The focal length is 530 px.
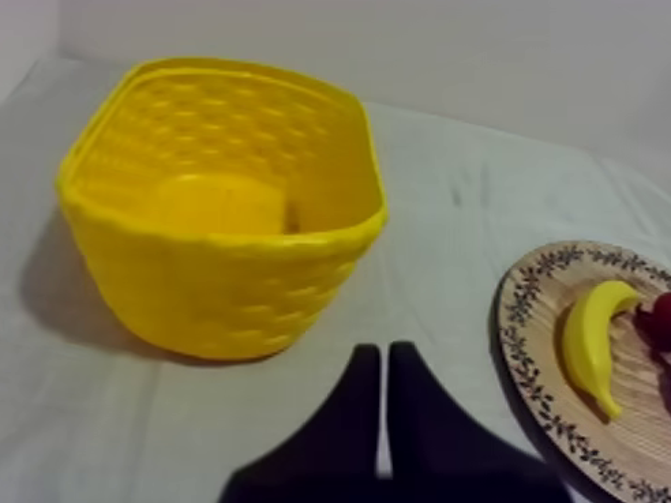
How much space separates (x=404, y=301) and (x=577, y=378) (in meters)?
0.15

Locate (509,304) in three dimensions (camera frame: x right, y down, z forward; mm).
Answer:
(142, 44, 415)

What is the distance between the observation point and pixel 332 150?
0.43m

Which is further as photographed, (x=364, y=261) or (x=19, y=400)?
(x=364, y=261)

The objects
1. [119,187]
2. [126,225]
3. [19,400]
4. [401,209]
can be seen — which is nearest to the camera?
[126,225]

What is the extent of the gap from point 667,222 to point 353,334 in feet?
1.71

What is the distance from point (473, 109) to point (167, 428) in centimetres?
59.0

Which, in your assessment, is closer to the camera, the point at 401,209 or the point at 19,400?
the point at 19,400

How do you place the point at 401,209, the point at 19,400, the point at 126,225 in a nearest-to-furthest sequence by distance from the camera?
the point at 126,225
the point at 19,400
the point at 401,209

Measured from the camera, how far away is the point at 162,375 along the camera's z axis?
31.3 centimetres

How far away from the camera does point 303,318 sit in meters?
0.32

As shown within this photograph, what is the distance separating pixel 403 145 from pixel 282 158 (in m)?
0.19

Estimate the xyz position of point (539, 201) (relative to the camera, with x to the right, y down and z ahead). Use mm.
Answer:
(236, -59, 579)

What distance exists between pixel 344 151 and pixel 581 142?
49.8 centimetres

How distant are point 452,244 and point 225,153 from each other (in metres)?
0.22

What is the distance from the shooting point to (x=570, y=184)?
63.3cm

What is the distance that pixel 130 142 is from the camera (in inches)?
15.20

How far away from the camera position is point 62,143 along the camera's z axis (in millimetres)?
476

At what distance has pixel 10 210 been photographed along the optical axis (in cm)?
39.1

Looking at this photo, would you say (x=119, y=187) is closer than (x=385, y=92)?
Yes

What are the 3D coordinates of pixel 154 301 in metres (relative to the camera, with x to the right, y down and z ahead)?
(-0.100, 0.028, 0.280)

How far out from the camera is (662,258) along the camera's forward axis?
54.6 cm

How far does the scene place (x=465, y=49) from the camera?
0.65m
